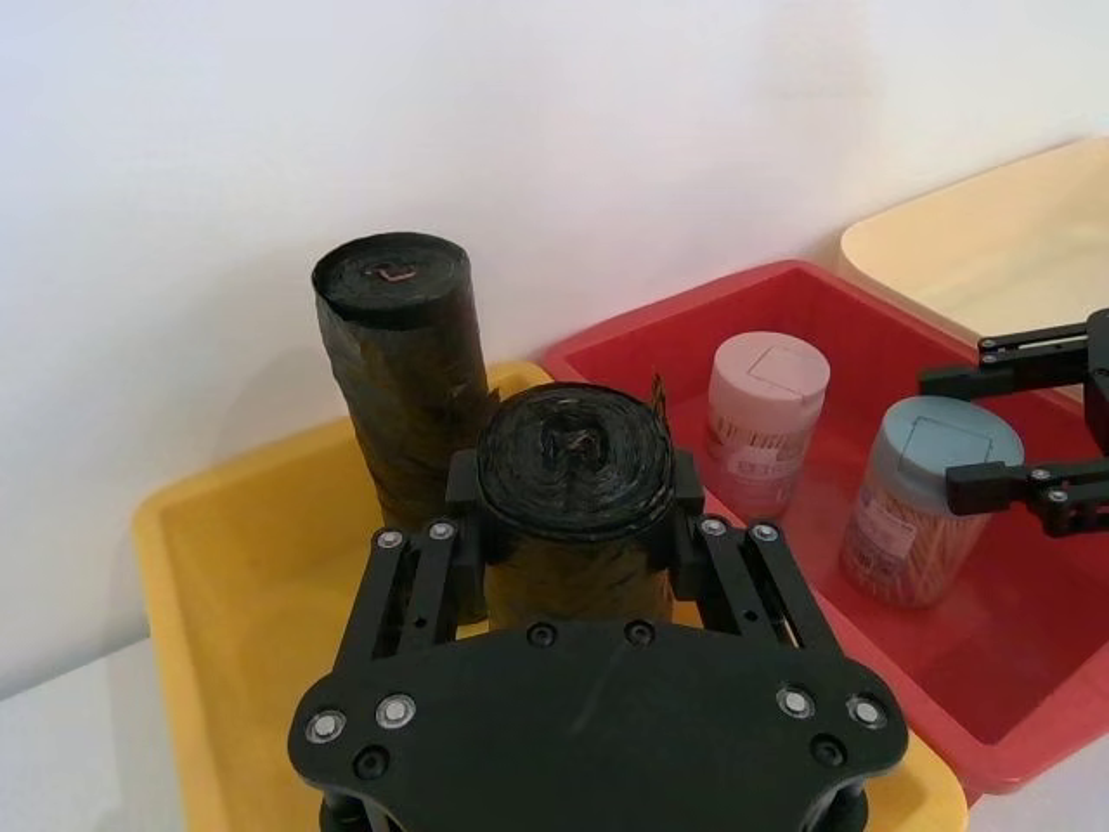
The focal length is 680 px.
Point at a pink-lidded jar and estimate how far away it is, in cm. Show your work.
Location: (768, 385)
Edge pixels: (709, 413), (810, 438)
Apparent span = √((810 - 709)² + (438 - 413)²) = 104 px
Real span ≈ 4.6 cm
Distance from the camera = focal length × real span / apparent span = 680 × 4.6 / 104 = 30.1 cm
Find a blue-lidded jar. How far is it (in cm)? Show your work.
Location: (907, 546)
Edge pixels: (867, 589), (973, 404)
Apparent span = √((973 - 867)² + (589 - 404)²) = 213 px
Real span ≈ 9.3 cm
Distance from the camera = focal length × real span / apparent span = 680 × 9.3 / 213 = 29.7 cm
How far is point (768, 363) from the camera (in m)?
0.30
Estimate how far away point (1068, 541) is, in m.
0.31
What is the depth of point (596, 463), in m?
0.16
